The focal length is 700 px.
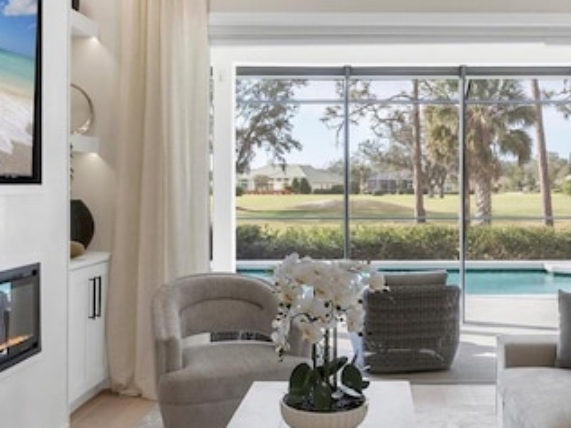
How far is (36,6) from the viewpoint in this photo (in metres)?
3.69

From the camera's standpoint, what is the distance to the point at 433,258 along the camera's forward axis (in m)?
10.9

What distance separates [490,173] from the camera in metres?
10.5

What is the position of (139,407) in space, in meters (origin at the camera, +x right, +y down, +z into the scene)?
(-0.86, 1.16, 4.45)

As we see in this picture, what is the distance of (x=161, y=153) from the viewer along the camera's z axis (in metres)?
4.66

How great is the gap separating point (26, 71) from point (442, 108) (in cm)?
771

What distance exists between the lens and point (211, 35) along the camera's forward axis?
15.6 ft

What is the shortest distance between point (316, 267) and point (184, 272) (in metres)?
2.35

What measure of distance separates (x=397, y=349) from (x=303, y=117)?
18.0ft

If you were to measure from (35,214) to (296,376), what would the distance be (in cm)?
185

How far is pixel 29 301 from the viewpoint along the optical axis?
3685 millimetres

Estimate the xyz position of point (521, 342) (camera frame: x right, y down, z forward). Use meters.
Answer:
(1.16, 0.63, 3.38)

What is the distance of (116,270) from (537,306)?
16.3 ft

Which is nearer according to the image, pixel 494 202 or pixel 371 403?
pixel 371 403

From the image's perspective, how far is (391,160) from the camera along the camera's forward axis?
34.7ft

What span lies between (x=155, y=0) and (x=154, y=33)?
0.21m

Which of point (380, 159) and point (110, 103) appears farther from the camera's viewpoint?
point (380, 159)

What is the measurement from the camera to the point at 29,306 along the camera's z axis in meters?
3.69

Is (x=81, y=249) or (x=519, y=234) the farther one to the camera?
(x=519, y=234)

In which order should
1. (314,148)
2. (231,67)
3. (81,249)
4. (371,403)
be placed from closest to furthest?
(371,403)
(81,249)
(231,67)
(314,148)

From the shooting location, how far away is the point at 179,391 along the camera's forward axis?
11.2 ft

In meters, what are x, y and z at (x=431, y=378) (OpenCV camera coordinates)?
(1.01, 1.14, 4.84)

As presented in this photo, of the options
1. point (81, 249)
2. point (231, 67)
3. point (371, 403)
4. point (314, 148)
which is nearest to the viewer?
point (371, 403)
